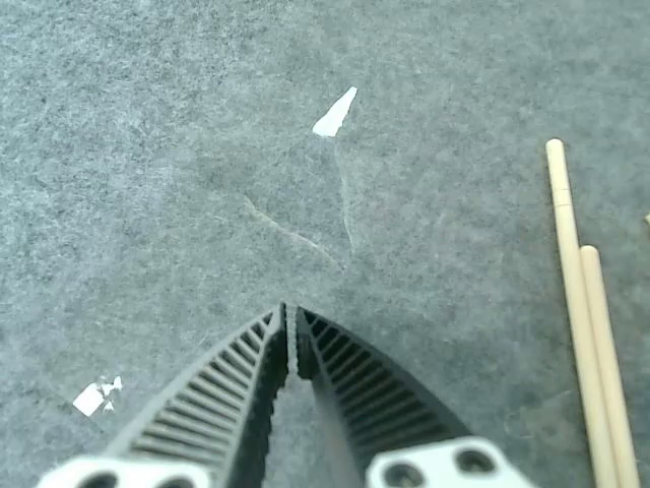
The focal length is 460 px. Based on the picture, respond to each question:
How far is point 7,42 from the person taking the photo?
7.61 inches

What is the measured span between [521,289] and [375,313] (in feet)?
0.166

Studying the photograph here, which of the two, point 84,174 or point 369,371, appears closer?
point 369,371

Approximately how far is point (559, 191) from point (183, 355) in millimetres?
142

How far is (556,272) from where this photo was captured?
0.158 meters

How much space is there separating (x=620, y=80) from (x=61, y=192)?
0.713 feet

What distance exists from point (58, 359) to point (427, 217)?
13.5 centimetres

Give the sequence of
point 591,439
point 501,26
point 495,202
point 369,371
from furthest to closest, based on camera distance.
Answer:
point 501,26 > point 495,202 > point 591,439 > point 369,371

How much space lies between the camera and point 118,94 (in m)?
0.184

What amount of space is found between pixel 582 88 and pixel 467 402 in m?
0.126

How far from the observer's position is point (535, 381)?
0.148 metres

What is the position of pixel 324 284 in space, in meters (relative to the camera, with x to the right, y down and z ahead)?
(0.000, 0.014, 0.160)

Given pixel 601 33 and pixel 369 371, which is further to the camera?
pixel 601 33

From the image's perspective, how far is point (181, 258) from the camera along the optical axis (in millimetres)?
164

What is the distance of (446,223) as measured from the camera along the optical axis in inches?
6.47

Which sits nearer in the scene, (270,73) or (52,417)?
(52,417)

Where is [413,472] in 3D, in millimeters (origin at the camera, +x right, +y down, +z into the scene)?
(14, 35, 71)

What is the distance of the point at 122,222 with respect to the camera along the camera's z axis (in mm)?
168

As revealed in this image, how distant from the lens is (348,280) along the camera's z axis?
0.524ft

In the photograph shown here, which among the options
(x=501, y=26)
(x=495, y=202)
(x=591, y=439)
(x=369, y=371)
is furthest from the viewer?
(x=501, y=26)

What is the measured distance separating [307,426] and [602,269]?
11.2cm

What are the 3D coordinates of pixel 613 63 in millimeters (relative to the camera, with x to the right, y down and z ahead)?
(113, -71, 179)

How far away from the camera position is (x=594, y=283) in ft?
0.496
